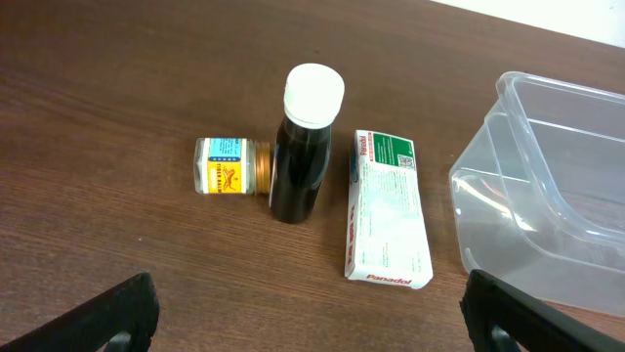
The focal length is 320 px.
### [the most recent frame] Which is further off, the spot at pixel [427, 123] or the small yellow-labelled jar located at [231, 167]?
the spot at pixel [427, 123]

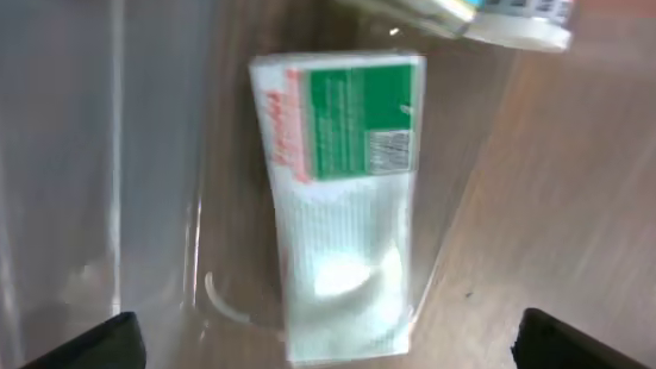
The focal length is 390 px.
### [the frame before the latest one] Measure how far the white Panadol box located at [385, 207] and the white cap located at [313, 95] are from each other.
about 0.103 meters

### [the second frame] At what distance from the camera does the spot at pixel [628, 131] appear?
about 0.160 meters

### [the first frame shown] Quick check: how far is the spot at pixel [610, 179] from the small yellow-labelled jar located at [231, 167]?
about 0.333 meters

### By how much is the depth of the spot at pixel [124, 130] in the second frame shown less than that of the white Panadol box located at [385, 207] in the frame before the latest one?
0.070 meters

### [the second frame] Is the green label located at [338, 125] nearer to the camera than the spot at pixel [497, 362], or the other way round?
the green label located at [338, 125]

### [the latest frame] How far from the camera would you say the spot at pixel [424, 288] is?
about 0.186 meters

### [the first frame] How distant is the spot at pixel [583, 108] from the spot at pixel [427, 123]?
about 0.128 meters

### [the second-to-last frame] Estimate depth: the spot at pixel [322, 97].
about 0.159 meters

